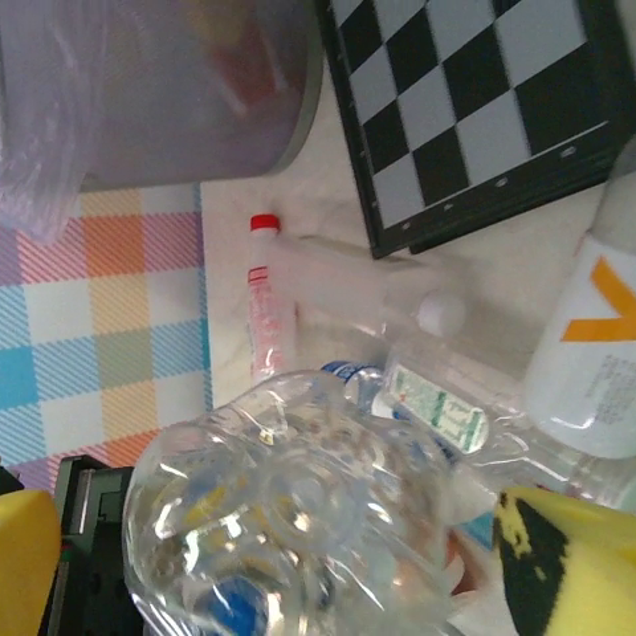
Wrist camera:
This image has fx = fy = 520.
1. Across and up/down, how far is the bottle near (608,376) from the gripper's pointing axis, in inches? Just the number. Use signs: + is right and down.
[6.1, 2.2]
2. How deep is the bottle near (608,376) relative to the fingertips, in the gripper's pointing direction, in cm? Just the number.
13.3
